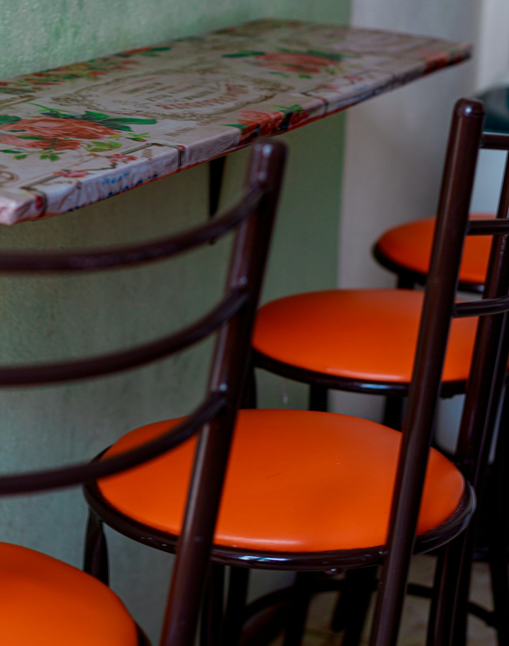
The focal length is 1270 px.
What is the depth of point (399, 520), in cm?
118.0
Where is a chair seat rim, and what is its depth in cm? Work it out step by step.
Location: (280, 557)
Endpoints: (99, 518), (457, 534)
Span in pixels = √((457 − 99)² + (534 − 518)²) = 358 px
True span ≈ 33.2 cm
Distance = focal length × true span / span in pixels = 1270 × 33.2 / 358 = 117.8 cm
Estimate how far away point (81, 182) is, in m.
1.083
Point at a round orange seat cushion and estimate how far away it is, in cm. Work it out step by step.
Location: (287, 482)
Endpoints: (99, 482), (463, 484)
Span in pixels = √((463 − 99)² + (484 − 482)²) = 364 px
True span ≈ 35.3 cm
Distance = focal length × true span / span in pixels = 1270 × 35.3 / 364 = 123.2 cm
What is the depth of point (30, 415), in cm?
152.4
